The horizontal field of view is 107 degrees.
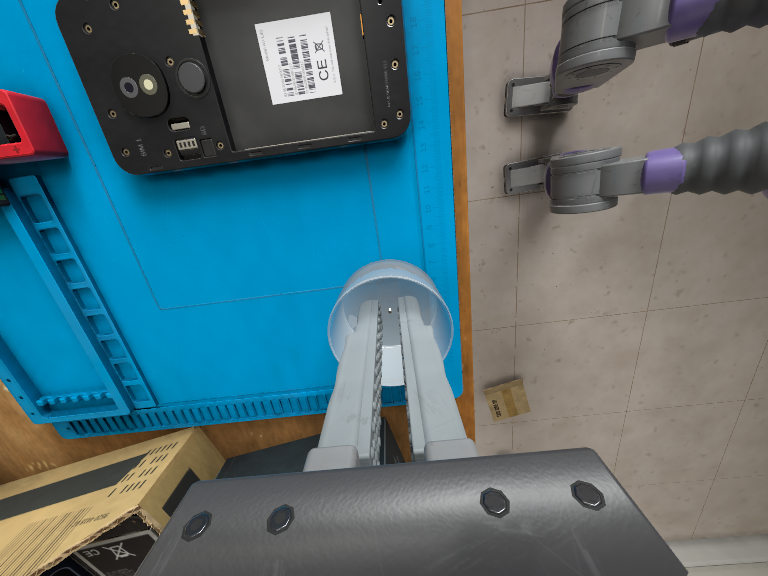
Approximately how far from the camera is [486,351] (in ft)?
3.48

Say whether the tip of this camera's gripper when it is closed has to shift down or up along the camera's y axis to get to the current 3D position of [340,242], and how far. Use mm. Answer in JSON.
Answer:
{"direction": "up", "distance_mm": 39}

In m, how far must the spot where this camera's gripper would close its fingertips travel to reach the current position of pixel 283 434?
0.13

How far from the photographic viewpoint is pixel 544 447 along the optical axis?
122.8cm

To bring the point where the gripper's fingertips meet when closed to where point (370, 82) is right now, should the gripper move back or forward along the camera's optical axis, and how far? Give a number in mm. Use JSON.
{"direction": "back", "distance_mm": 41}

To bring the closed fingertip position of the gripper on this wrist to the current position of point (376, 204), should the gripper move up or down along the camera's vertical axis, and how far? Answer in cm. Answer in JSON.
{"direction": "up", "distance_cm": 5.8}

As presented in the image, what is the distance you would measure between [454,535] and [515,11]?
103.4cm

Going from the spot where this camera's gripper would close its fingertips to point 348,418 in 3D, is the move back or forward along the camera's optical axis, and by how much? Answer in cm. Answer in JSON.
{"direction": "back", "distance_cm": 8.5}

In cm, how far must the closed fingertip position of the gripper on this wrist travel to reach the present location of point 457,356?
5.7

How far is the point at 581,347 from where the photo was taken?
105.2 centimetres

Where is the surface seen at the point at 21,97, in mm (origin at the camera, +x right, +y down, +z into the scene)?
(-162, -85, 128)

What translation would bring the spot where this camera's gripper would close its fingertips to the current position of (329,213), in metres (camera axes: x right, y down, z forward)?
(-0.033, -0.054, -0.012)

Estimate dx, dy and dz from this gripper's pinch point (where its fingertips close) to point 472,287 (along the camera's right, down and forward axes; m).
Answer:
(0.296, -0.015, 0.804)

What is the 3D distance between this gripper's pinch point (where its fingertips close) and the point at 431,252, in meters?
0.04

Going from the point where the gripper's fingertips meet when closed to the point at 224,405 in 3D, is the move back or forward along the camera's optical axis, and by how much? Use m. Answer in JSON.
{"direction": "forward", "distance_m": 0.033}

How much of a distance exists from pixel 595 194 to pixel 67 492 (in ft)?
2.21

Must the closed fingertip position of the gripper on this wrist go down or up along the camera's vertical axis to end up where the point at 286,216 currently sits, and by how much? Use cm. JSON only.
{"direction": "up", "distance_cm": 5.2}

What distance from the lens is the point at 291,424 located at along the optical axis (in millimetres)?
212

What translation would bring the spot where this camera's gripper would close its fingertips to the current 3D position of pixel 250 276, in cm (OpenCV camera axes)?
(-8.2, -2.0, 0.1)

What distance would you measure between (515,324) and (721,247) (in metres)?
0.67
